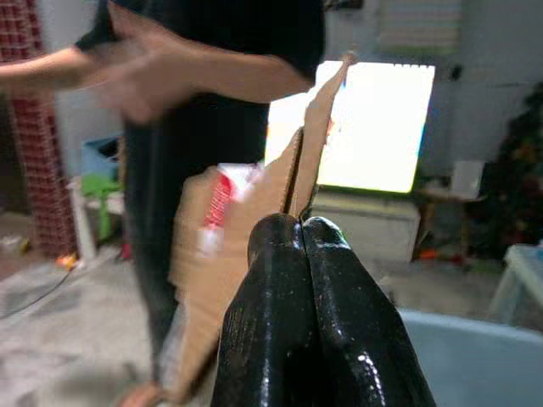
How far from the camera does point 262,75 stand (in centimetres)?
50.2

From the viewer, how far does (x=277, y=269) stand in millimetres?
67

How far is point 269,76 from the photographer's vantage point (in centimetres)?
50.7

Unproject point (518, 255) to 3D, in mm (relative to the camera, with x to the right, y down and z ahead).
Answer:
(715, 163, 1005)

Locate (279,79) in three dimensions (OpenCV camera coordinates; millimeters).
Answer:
(8, -181, 516)

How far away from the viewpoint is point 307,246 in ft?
0.264

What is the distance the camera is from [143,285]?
0.811 m

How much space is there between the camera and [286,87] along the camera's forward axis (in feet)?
1.738

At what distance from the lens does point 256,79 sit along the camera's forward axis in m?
0.500

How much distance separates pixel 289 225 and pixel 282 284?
26 millimetres

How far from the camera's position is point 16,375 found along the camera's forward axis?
104.6cm

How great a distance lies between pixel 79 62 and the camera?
66.7 centimetres

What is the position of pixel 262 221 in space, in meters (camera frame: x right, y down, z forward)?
(-0.003, 0.006, 0.092)
